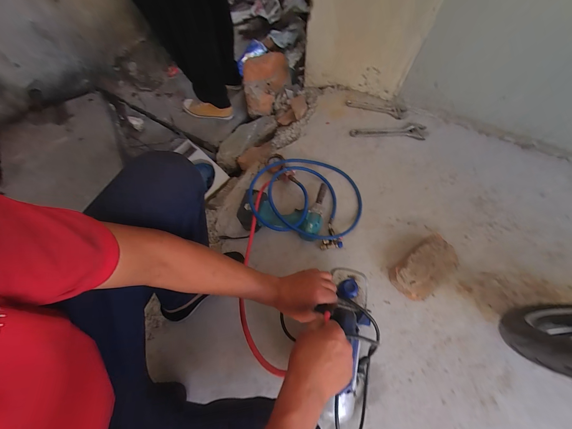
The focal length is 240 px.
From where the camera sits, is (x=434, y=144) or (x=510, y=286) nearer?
(x=510, y=286)

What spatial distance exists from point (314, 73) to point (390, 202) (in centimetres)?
76.6

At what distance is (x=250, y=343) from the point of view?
465mm

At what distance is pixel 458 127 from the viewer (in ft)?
3.08

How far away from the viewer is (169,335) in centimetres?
70.5

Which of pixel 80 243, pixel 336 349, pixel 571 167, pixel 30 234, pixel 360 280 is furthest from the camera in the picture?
pixel 571 167

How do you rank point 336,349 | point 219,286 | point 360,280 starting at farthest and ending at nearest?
point 360,280
point 219,286
point 336,349

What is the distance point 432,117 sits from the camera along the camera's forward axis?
972mm

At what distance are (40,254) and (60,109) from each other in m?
1.55

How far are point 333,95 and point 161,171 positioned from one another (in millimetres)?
932

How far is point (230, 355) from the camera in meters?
0.66

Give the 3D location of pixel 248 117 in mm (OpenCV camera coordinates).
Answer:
(-206, -533, 1341)

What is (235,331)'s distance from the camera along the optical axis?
67.5 centimetres

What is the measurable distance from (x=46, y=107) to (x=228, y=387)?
5.545ft

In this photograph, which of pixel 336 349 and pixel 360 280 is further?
pixel 360 280

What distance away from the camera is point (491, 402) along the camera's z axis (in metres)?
0.58

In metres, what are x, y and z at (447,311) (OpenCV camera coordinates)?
(0.446, 0.270, 0.676)

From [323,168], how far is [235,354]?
26.16 inches

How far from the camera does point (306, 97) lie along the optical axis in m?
1.17

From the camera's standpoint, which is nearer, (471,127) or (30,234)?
(30,234)

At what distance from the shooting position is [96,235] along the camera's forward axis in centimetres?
26.5

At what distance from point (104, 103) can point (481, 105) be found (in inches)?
70.91

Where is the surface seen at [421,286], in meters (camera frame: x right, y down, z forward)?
(0.361, 0.191, 0.651)
